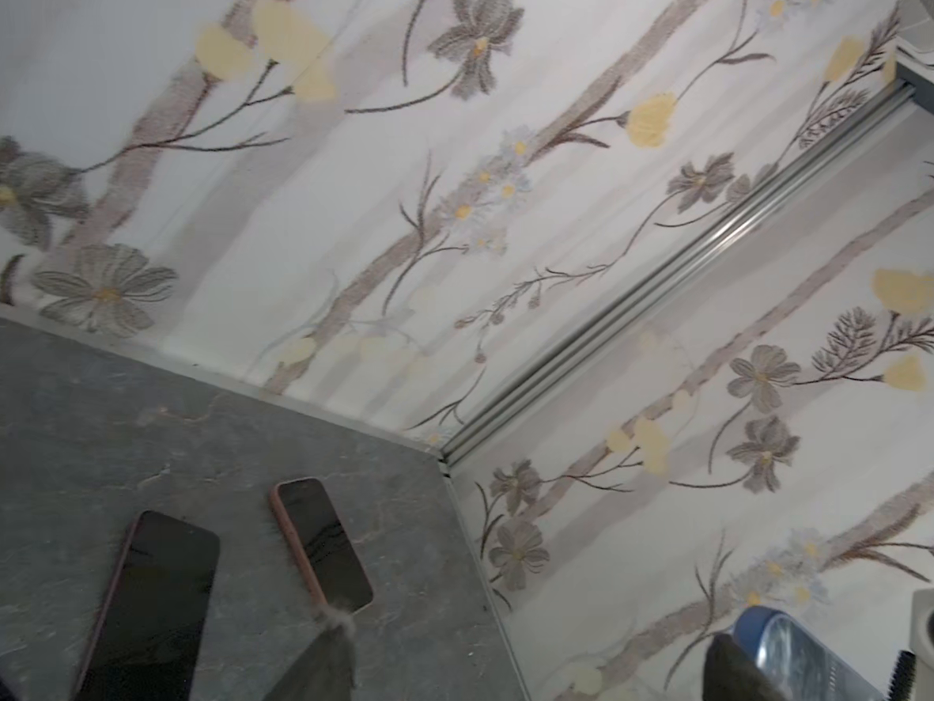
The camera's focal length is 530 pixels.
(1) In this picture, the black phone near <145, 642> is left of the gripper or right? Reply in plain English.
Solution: The answer is left.
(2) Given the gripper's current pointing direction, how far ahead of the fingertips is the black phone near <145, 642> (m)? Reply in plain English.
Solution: The black phone near <145, 642>: 0.188 m.
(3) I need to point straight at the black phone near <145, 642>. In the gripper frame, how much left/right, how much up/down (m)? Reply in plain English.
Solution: The gripper should go 0.267 m left and 0.249 m down.
